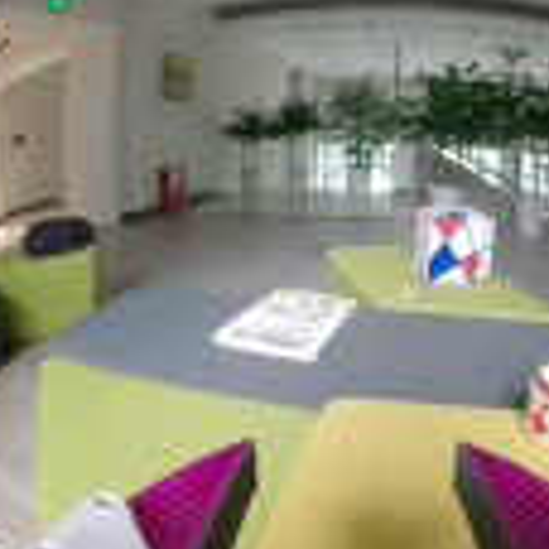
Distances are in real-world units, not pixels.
* **point (363,426)–point (180,146) distance:** 19 ft
* **point (209,55) depth value:** 20 ft
* **depth to point (536,238):** 12 ft
* **dist the yellow-green table panel seen at (349,498) to point (305,69):** 28 ft
* **closest to lens, the yellow-green table panel seen at (349,498) or point (479,296):** The yellow-green table panel seen at (349,498)
* **point (180,146) vs point (363,426) closest:** Point (363,426)
* **sensor-to-point (305,69) distance:** 25 ft
